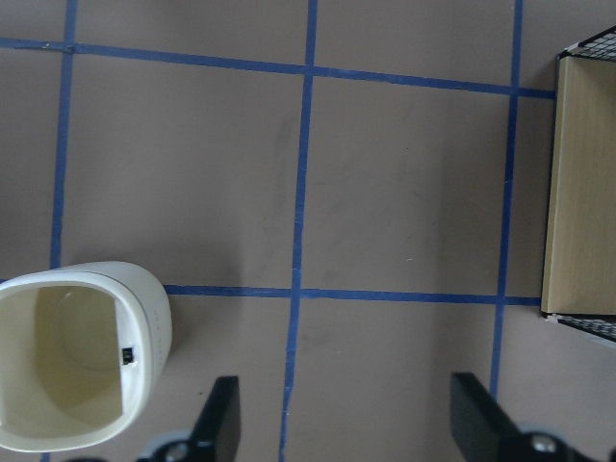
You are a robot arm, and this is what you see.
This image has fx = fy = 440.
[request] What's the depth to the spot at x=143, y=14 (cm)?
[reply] 44.5 centimeters.
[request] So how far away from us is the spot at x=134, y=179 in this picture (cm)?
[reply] 45.0 centimeters.
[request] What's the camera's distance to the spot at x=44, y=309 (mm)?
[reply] 428 millimeters.
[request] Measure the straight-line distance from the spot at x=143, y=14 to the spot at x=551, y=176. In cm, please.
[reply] 47.2 centimeters.
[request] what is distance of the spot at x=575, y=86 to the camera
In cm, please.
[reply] 49.4 centimeters.
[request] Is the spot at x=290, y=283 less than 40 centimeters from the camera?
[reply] No.
